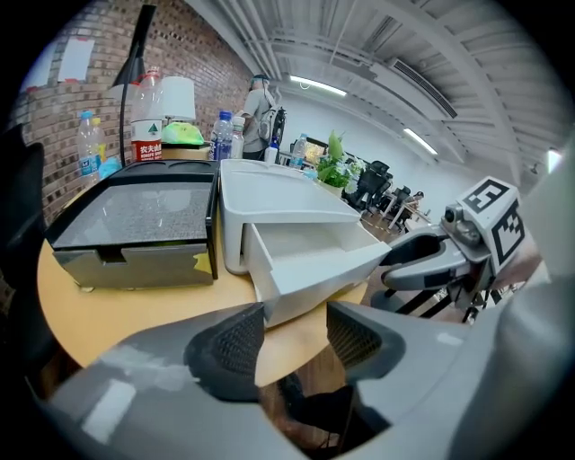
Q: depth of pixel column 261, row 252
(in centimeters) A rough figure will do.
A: 11 centimeters
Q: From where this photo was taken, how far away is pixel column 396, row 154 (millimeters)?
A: 3081 millimeters
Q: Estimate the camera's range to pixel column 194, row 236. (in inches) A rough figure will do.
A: 4 inches
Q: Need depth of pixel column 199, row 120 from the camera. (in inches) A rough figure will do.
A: 57 inches
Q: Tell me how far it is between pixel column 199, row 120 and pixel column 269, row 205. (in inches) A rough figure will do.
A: 98 inches
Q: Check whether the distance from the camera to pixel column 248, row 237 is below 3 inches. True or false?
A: False
